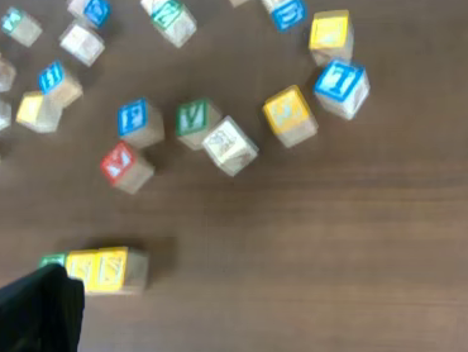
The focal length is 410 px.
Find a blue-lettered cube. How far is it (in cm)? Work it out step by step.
Location: (343, 85)
Edge pixels: (329, 109), (355, 66)
Size in pixels = √((355 - 329)² + (109 - 66)²) = 50 px
True size ≈ 4.1 cm
Depth = focal length × true size / size in pixels = 410 × 4.1 / 50 = 33.6 cm
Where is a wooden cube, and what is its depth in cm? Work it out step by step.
Location: (287, 110)
Edge pixels: (278, 94), (301, 141)
Size in pixels = √((301 - 278)² + (141 - 94)²) = 52 px
True size ≈ 4.4 cm
Depth = focal length × true size / size in pixels = 410 × 4.4 / 52 = 34.7 cm
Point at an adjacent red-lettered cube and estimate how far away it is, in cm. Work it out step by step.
Location: (127, 170)
Edge pixels: (109, 152), (141, 184)
Size in pixels = √((141 - 109)² + (184 - 152)²) = 45 px
True size ≈ 4.2 cm
Depth = focal length × true size / size in pixels = 410 × 4.2 / 45 = 38.3 cm
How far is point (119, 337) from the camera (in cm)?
33.7
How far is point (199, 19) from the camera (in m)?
0.462
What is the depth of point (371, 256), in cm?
29.6
